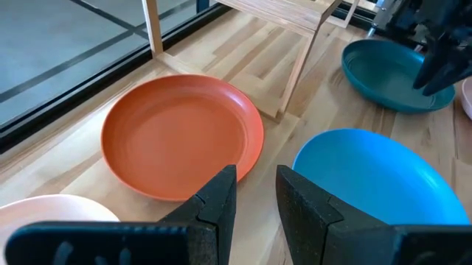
<question>How far should I advance the hand so its fingertips are level with the red-orange at [177, 136] (cm)?</question>
<answer>20.4cm</answer>
<question>The gripper needs to line up with the red-orange at [177, 136]; what side-to-side move does that take (cm)?</question>
<answer>9.2cm left</answer>
